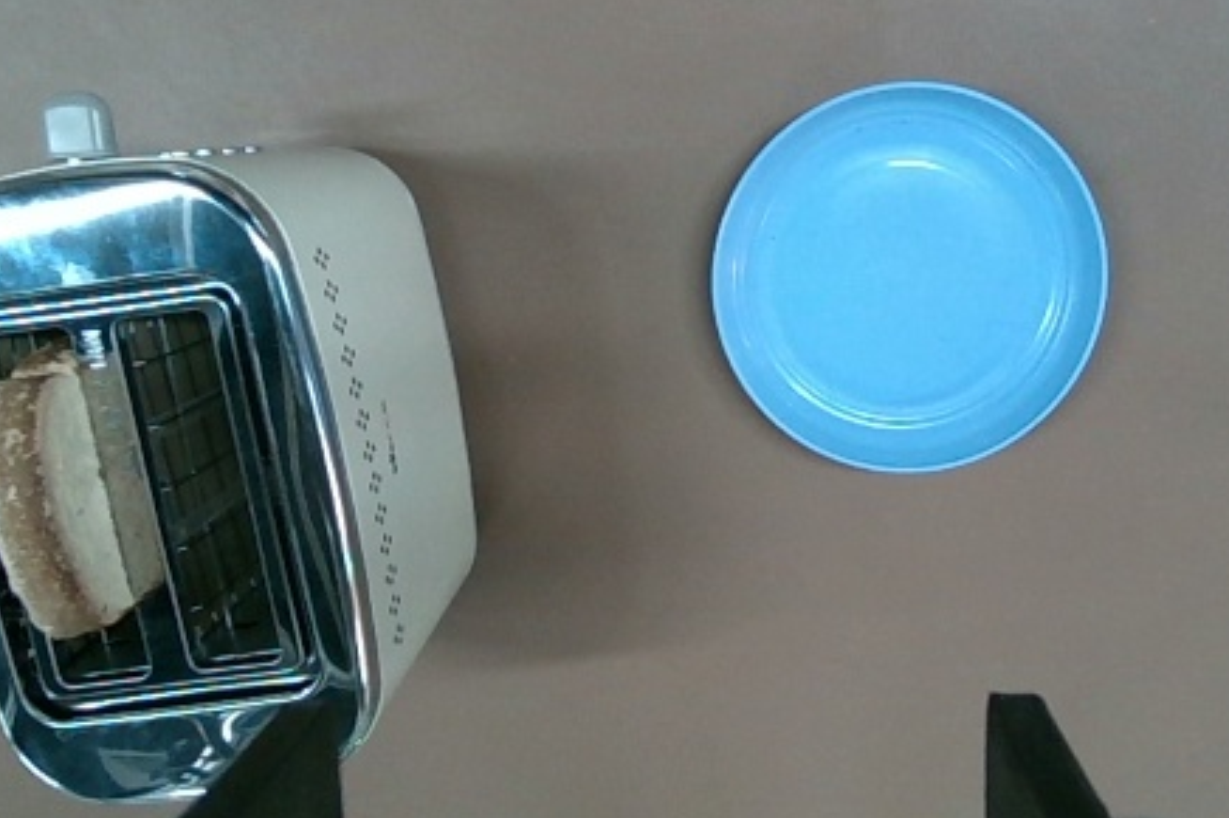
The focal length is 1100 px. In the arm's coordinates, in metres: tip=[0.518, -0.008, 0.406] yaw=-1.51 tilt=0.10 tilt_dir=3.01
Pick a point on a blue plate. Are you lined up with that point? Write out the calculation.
Blue plate: at (909, 266)
Going straight down, the gripper lands at: (733, 282)
Gap right in the image: about 0.091 m
Gap up in the image: about 0.006 m
Image right, in the arm's axes = (cos(yaw), sin(yaw)) = (cos(-1.51), sin(-1.51)) = (0.061, -0.998)
Image up, in the arm's axes = (-sin(yaw), cos(yaw)) = (0.998, 0.061)
Move = gap right * image right + gap up * image up = 0.091 * (0.061, -0.998) + 0.006 * (0.998, 0.061) = (0.012, -0.090) m
Target = tip + move = (0.518, -0.008) + (0.012, -0.090) = (0.530, -0.098) m
Length of the move = sqrt(0.012^2 + (-0.090)^2) = 0.091 m
Lined up (within 0.02 m)? 0.091 >= 0.02, so no
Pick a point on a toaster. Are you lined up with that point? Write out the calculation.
Toaster: at (243, 291)
Going straight down, the gripper lands at: (733, 282)
Gap right in the image: about -0.172 m
Gap up in the image: about 0.027 m
Image right, in the arm's axes = (cos(yaw), sin(yaw)) = (cos(-1.51), sin(-1.51)) = (0.061, -0.998)
Image up, in the arm's axes = (-sin(yaw), cos(yaw)) = (0.998, 0.061)
Move = gap right * image right + gap up * image up = -0.172 * (0.061, -0.998) + 0.027 * (0.998, 0.061) = (0.016, 0.173) m
Target = tip + move = (0.518, -0.008) + (0.016, 0.173) = (0.534, 0.165) m
Length of the move = sqrt(0.016^2 + 0.173^2) = 0.174 m
Lined up (within 0.02 m)? 0.174 >= 0.02, so no
